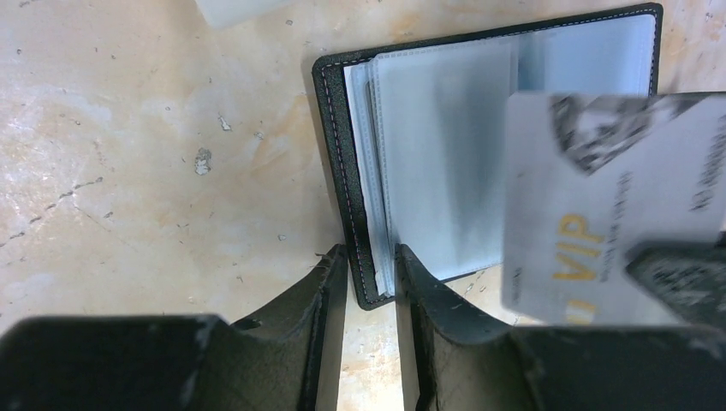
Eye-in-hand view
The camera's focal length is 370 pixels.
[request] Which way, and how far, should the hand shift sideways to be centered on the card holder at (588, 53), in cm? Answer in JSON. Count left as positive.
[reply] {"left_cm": -9.5}
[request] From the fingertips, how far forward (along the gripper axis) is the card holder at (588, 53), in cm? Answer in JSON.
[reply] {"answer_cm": 7.2}
